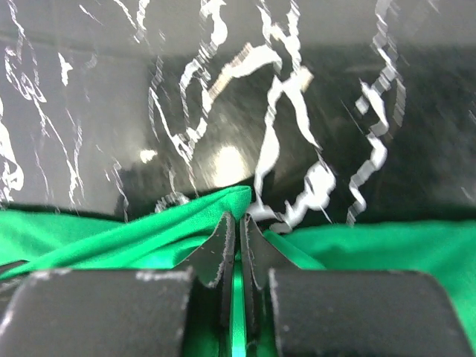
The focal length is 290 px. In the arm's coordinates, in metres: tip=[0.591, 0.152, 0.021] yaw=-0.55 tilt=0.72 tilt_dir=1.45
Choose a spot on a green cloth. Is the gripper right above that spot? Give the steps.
Green cloth: pixel (47, 239)
Where the gripper would land: (237, 219)
Offset right in the picture: about -0.141 m
Offset up in the picture: about -0.032 m
Picture right, in the arm's axes = (cos(yaw), sin(yaw)) = (cos(-0.55), sin(-0.55)) = (0.853, -0.523)
Picture up, in the arm's axes = (-sin(yaw), cos(yaw)) = (0.523, 0.853)
Move = offset right * picture right + offset up * picture up = -0.141 * (0.853, -0.523) + (-0.032) * (0.523, 0.853) = (-0.137, 0.046) m
New position = tip + move = (0.591, 0.152) + (-0.137, 0.046) = (0.454, 0.198) m
Distance to move = sqrt((-0.137)^2 + 0.046^2) = 0.145 m
Lined up (within 0.02 m)? 0.145 >= 0.02, so no
